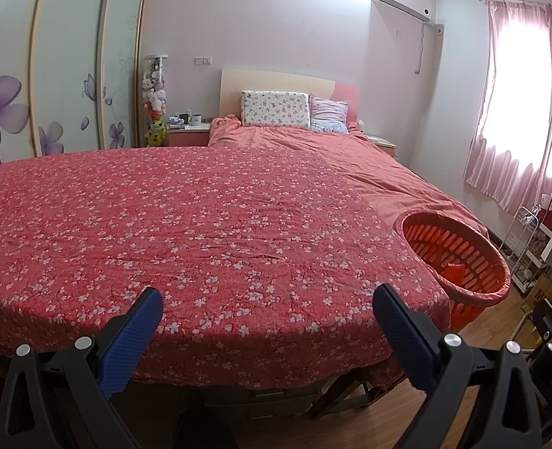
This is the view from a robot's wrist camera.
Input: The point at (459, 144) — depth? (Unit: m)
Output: 2.309 m.
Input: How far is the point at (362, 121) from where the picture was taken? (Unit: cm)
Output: Estimated at 278.1 cm.
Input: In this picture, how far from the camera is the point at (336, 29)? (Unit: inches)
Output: I'd say 83.9 in.
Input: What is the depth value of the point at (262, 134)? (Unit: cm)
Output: I'd say 199.0 cm.
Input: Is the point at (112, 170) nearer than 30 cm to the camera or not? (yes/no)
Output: No.
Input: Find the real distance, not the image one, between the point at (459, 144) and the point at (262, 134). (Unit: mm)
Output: About 2334 mm.
